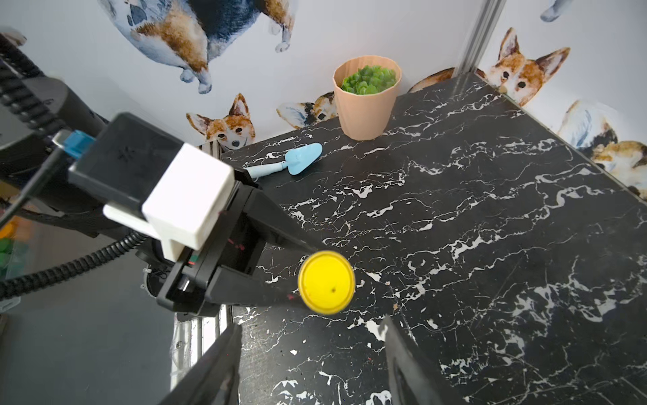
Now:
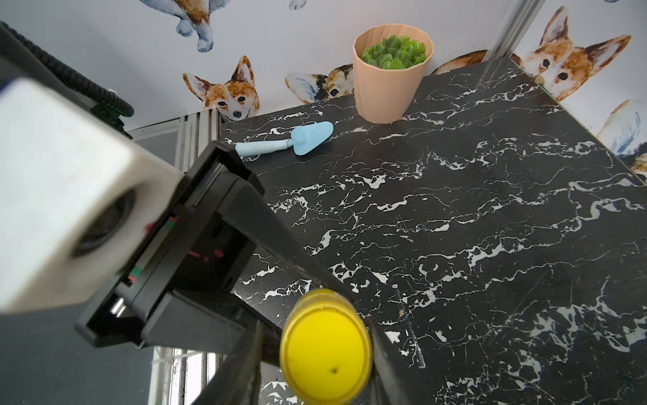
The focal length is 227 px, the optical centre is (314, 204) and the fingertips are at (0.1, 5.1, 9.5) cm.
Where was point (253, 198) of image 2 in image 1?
[268, 200]
